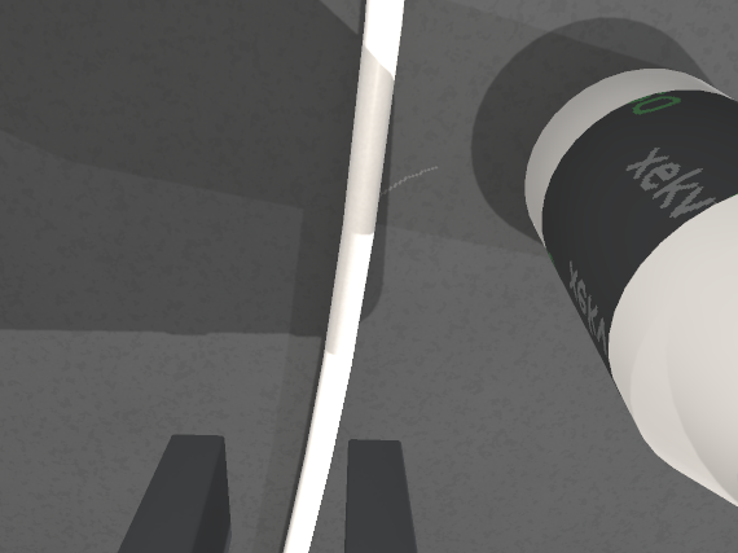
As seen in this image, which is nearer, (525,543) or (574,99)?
(574,99)

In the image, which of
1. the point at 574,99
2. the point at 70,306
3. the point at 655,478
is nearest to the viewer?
the point at 574,99

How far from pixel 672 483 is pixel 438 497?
61 mm

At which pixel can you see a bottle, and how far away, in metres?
(670, 264), 0.087 metres

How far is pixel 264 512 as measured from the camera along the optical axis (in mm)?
190

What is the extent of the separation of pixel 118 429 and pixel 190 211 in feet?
0.209

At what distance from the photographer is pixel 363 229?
141 millimetres

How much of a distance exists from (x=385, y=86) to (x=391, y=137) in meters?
0.013

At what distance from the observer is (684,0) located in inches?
5.03

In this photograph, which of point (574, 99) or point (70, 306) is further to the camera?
point (70, 306)

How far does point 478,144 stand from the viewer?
140 mm

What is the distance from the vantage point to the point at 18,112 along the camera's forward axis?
13.5cm

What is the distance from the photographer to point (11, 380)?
166 millimetres

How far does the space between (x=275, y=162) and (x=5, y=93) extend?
5.2 cm

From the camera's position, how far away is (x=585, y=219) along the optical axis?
4.34 inches

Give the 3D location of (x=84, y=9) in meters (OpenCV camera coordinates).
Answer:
(-0.051, -0.047, 0.126)

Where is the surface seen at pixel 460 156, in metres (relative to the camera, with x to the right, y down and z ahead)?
(0.018, -0.024, 0.141)

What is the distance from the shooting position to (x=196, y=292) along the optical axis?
0.155 metres
